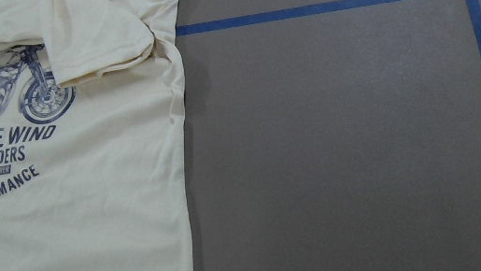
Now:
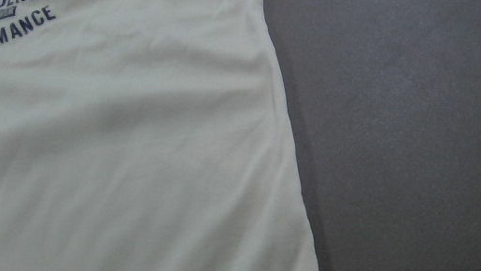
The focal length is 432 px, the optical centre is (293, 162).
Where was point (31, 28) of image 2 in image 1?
[22, 182]
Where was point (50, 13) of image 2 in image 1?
[35, 171]
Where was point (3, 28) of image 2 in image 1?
[2, 182]
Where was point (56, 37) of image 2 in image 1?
[39, 193]
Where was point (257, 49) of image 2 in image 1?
[175, 214]
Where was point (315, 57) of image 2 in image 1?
[216, 221]
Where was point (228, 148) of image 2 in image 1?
out of view
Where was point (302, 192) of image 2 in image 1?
out of view
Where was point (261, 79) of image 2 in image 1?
[176, 240]
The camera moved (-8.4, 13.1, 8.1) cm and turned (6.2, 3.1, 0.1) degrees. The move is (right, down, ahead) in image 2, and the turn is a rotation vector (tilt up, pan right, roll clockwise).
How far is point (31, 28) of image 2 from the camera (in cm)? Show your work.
Match in image 1: (22, 182)
Lens distortion: small
Without the rotation = (22, 182) rotated by (-6.2, -3.1, -0.1) degrees = (-15, 231)
Shift in y = 231 - 28 = 203 px
Pixels from centre = 231 - 162 = 69 px
Depth = (focal length * move down - pixels from centre * move ahead) / shift = (432 * 13.1 - 69 * 8.1) / 203 = (5659.2 - 558.9) / 203 = 5100.3 / 203 = 25.1 cm
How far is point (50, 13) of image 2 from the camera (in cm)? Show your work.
Match in image 1: (35, 171)
Lens distortion: small
Without the rotation = (35, 171) rotated by (-6.2, -3.1, -0.1) degrees = (0, 220)
Shift in y = 220 - 13 = 207 px
Pixels from centre = 220 - 162 = 58 px
Depth = (focal length * move down - pixels from centre * move ahead) / shift = (432 * 13.1 - 58 * 8.1) / 207 = (5659.2 - 469.8) / 207 = 5189.4 / 207 = 25.1 cm
